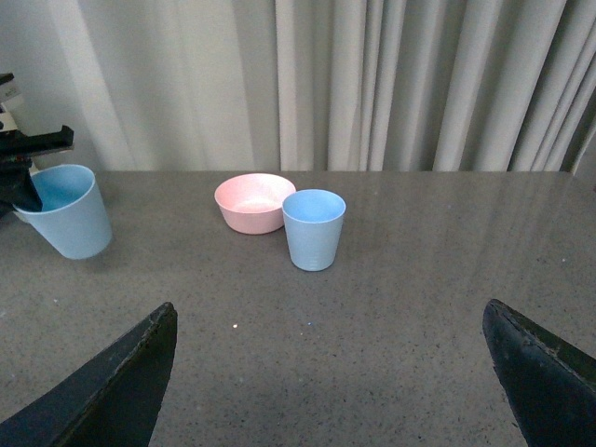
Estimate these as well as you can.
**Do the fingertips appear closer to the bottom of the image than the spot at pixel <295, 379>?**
No.

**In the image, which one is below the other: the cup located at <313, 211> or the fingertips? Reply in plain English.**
In the image, the fingertips are below the cup located at <313, 211>.

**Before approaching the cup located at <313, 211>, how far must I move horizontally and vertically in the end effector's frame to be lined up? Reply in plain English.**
The alignment correction needed for the cup located at <313, 211> in the gripper's own frame is 10 millimeters right and 155 millimeters down.

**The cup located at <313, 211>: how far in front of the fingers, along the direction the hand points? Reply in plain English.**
Only counting the approach direction, the cup located at <313, 211> is forward of the fingertip plane by 355 millimeters.

